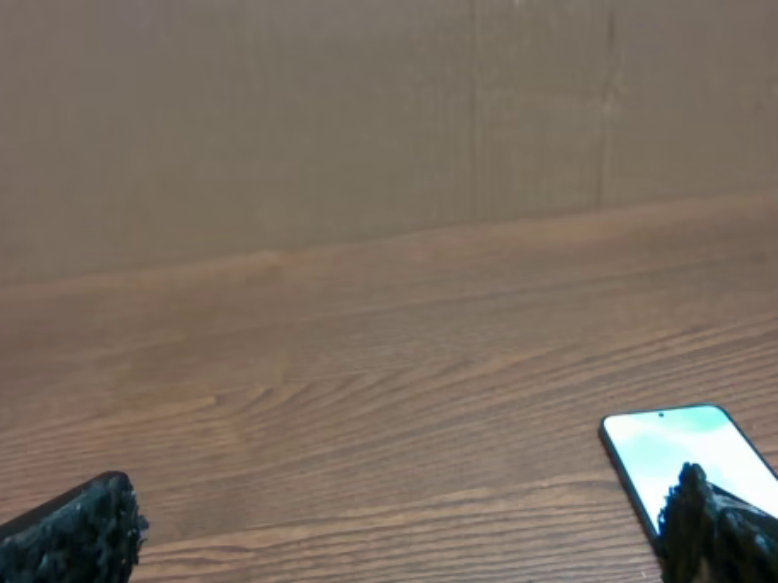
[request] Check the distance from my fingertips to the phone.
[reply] 10.4 inches
